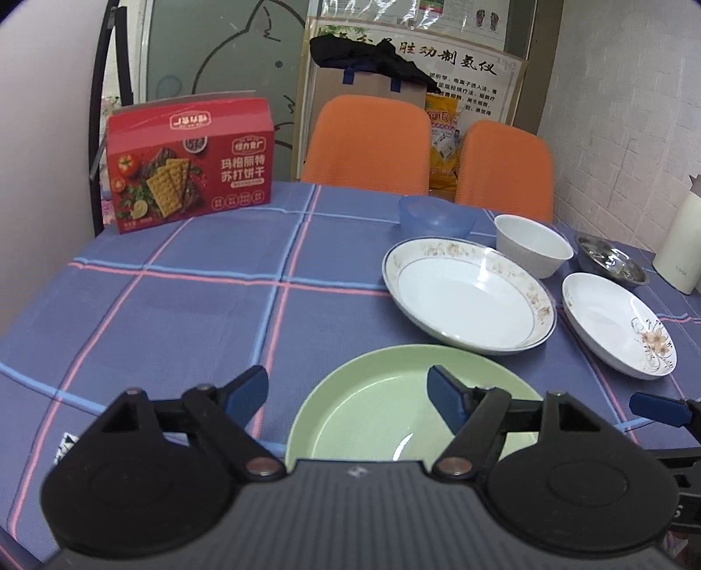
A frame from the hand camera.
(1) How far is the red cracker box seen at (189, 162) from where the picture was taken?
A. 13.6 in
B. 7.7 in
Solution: A
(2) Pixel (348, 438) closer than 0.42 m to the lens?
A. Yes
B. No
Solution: A
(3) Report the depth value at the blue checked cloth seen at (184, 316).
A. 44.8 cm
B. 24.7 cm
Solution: B
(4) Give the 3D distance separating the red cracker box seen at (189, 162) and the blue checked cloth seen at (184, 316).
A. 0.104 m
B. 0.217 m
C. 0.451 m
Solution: B
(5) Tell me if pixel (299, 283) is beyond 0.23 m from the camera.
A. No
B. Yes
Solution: B
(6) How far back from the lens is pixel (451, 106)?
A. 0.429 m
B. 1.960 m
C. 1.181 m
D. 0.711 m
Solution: C
